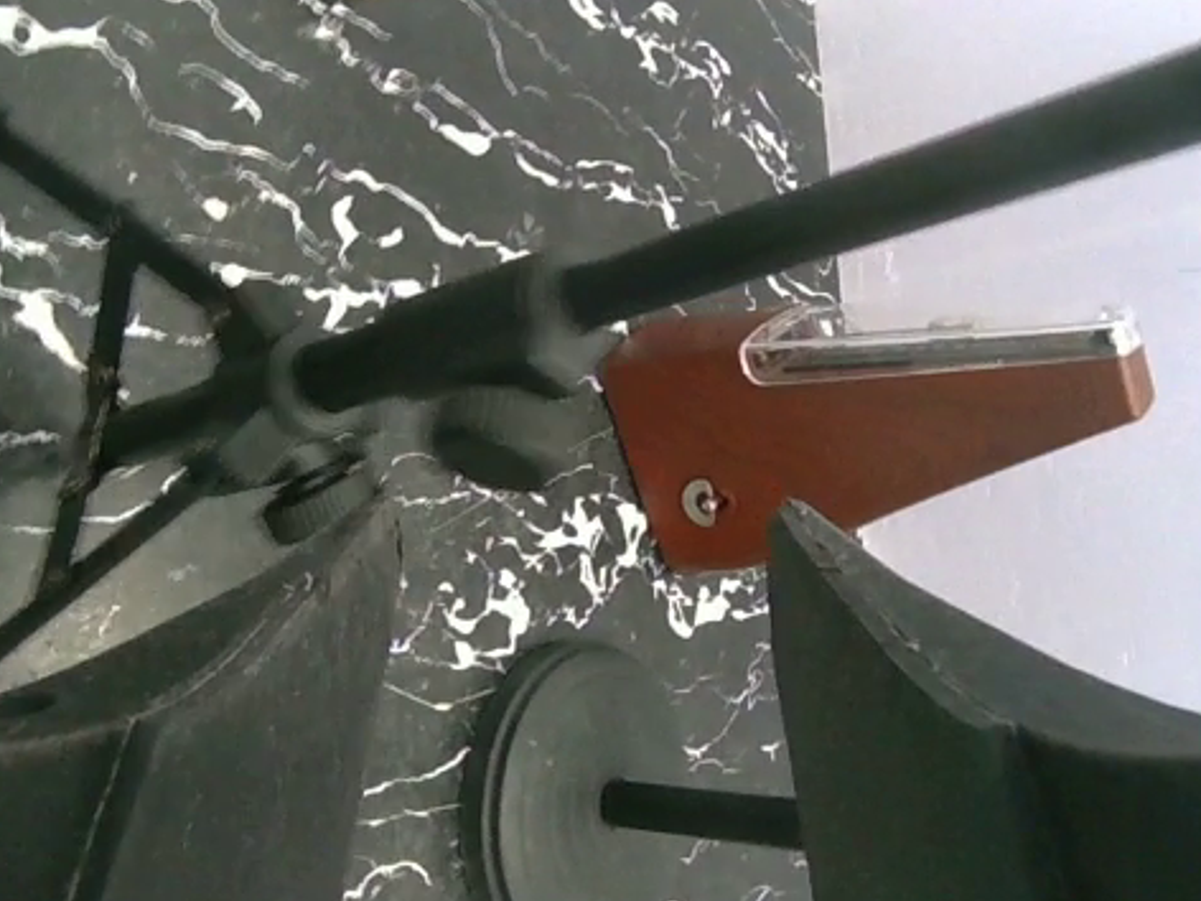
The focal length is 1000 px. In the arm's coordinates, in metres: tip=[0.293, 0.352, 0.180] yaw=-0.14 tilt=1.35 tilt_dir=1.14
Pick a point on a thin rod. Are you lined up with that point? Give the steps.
Thin rod: at (634, 805)
Where the gripper would land if lowered vertically: (80, 604)
Error right in the picture ~ 0.193 m
Error up in the picture ~ -0.052 m
Picture right, in the arm's axes = (cos(yaw), sin(yaw)) = (cos(-0.14), sin(-0.14)) = (0.990, -0.140)
Picture up, in the arm's axes = (-sin(yaw), cos(yaw)) = (0.140, 0.990)
Move = error right * picture right + error up * picture up = 0.193 * (0.990, -0.140) + (-0.052) * (0.140, 0.990) = (0.184, -0.079) m
Target = tip + move = (0.293, 0.352) + (0.184, -0.079) = (0.477, 0.273) m
Distance to move = sqrt(0.184**2 + (-0.079)**2) = 0.200 m
Lined up (within 0.02 m)? 0.200 >= 0.02, so no
